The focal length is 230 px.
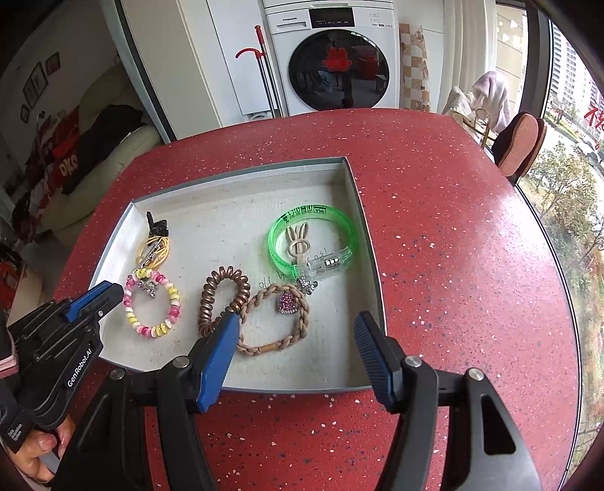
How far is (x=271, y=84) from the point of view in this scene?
0.791 metres

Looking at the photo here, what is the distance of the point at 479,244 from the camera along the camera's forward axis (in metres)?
0.176

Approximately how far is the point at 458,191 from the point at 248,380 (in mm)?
291

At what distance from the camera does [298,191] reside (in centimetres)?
24.8

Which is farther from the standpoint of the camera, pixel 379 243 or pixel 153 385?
pixel 379 243

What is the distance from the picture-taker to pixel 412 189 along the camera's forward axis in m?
0.229

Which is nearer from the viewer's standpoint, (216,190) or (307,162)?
(307,162)

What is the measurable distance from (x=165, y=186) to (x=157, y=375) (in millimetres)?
348

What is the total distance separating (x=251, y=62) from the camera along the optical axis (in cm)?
84.5

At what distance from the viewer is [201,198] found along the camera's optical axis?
0.262m

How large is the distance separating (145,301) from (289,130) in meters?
0.333

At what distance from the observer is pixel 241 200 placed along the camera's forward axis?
0.839 feet

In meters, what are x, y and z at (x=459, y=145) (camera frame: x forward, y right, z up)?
(0.270, 0.263, 0.181)

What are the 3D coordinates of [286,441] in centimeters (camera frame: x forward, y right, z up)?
(12.2, -0.6, -12.4)

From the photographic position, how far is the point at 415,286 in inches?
6.65

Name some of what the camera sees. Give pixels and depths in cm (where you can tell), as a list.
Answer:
- translucent green plastic bangle (313,223)
- red speckled desk (453,264): 17.2 cm
- tan braided cord bracelet (298,321)
- copper-coloured spiral hair tie (223,291)
- shallow grey rectangular tray (358,212): 18.5 cm
- pink rhinestone heart charm (287,301): 16.9 cm

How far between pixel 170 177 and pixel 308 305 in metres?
0.334

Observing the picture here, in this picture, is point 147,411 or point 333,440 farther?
point 147,411
